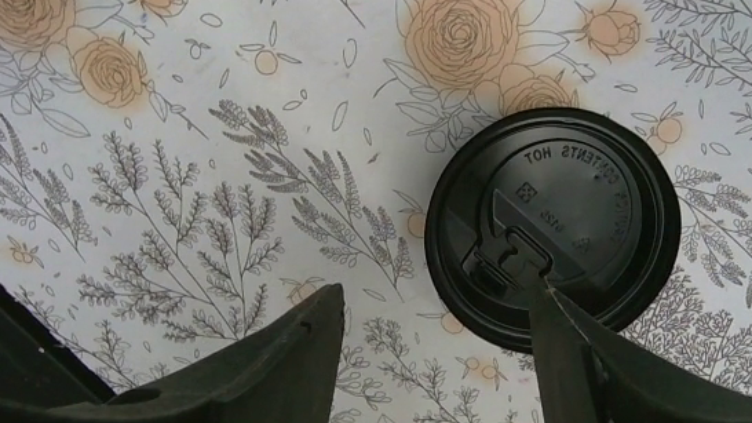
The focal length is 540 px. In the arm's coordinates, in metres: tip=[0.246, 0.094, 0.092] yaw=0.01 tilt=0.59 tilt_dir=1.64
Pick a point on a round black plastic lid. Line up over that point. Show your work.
Round black plastic lid: at (555, 196)
Spot straight below the gripper: (444, 235)
Offset right in the picture ≈ 0.042 m
Offset up in the picture ≈ 0.015 m
Picture right, in the arm's axes = (cos(yaw), sin(yaw)) = (cos(0.01), sin(0.01)) = (1.000, 0.010)
Picture up, in the arm's axes = (-sin(yaw), cos(yaw)) = (-0.010, 1.000)
Move = offset right · picture right + offset up · picture up = 0.042 · (1.000, 0.010) + 0.015 · (-0.010, 1.000) = (0.042, 0.015) m
New position = tip + move = (0.246, 0.094) + (0.042, 0.015) = (0.288, 0.109) m
Distance to move = √(0.042² + 0.015²) = 0.045 m
Already lined up (within 0.02 m)? 0.045 ≥ 0.02, so no
